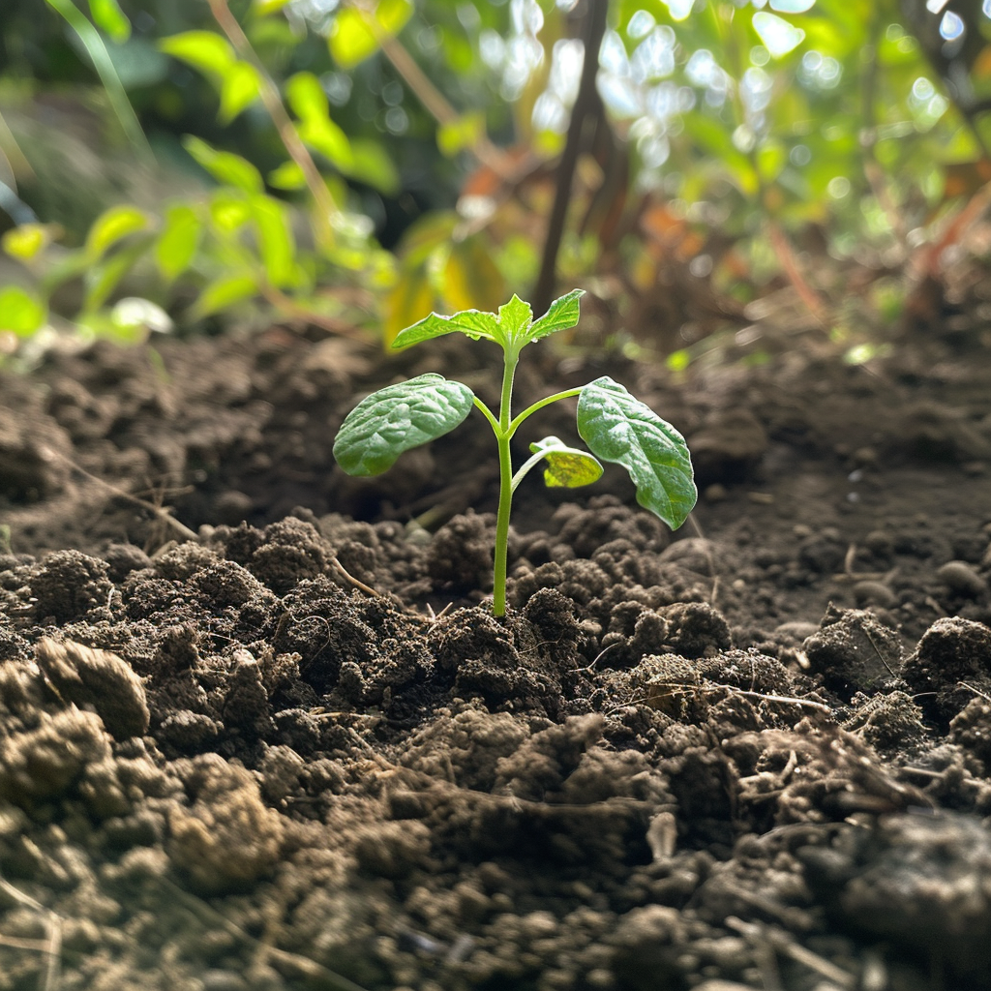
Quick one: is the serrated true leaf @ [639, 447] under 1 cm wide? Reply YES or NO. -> NO.
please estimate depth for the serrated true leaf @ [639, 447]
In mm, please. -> 390
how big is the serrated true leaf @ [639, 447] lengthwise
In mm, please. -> 50
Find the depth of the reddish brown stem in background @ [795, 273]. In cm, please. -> 71.4
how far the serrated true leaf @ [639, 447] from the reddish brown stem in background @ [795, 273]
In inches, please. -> 14.4
